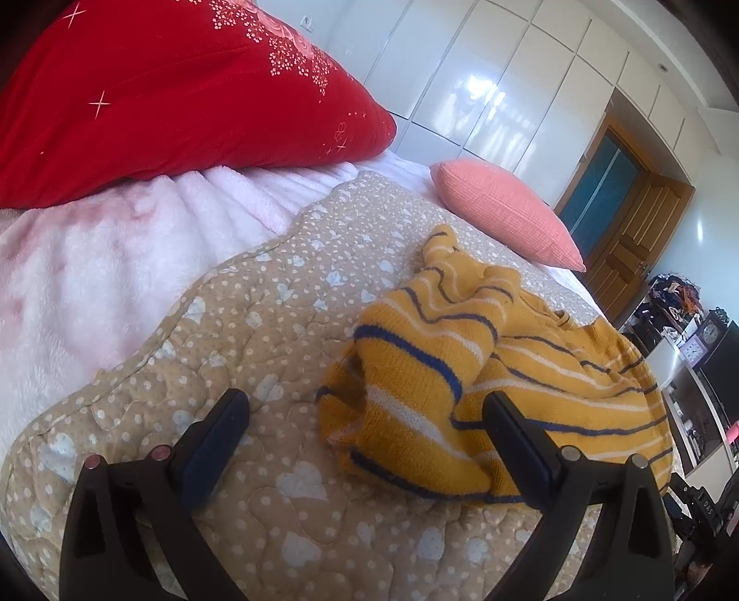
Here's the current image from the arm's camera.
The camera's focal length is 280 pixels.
camera range to the surface at (x=430, y=125): 180.0 cm
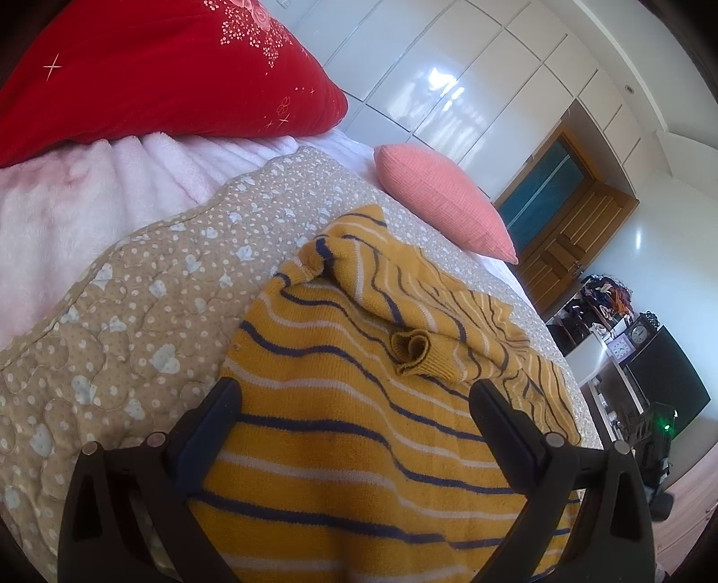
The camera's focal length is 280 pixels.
camera range to the surface at (x=418, y=68): 151.6 cm
